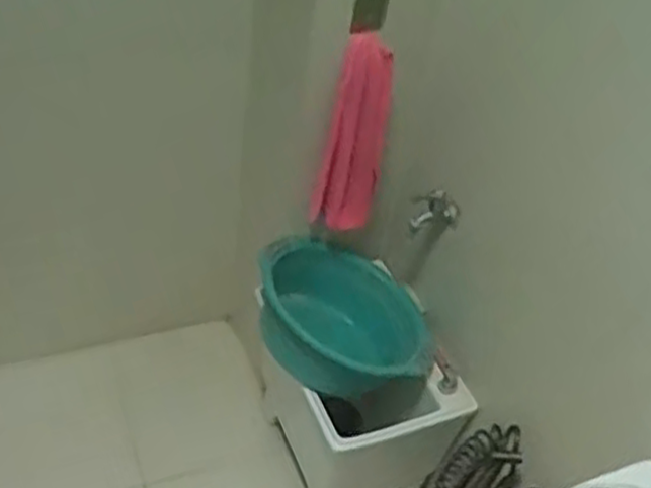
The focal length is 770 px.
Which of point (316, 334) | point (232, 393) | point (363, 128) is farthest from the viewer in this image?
point (232, 393)

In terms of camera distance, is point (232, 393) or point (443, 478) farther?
point (232, 393)

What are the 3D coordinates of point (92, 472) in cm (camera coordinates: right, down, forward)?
(-52.5, 51.6, 171.4)

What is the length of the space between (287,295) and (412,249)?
0.921 feet

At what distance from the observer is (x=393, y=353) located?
5.019 feet

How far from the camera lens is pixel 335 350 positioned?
153.1 cm

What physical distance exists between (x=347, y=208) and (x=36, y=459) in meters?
0.910

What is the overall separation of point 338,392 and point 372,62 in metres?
0.646

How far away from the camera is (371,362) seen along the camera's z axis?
1526 millimetres

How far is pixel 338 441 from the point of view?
1.417 metres

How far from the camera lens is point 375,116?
140.6cm

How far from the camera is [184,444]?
1.812m

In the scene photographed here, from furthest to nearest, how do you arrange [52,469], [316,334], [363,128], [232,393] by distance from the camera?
[232,393]
[52,469]
[316,334]
[363,128]

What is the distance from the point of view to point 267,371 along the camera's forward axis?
1934 millimetres

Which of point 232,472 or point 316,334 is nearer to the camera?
point 316,334

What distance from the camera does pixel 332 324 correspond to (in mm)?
1557

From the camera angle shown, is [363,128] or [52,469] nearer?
[363,128]

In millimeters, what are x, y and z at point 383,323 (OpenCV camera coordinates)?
(116, 160, 1560)

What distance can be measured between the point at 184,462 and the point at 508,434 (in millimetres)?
787

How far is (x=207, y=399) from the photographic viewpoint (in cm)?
189.1

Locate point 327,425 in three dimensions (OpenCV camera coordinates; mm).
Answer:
(4, 331, 1406)

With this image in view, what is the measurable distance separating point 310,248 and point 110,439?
0.680 meters

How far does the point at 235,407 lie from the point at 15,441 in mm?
511
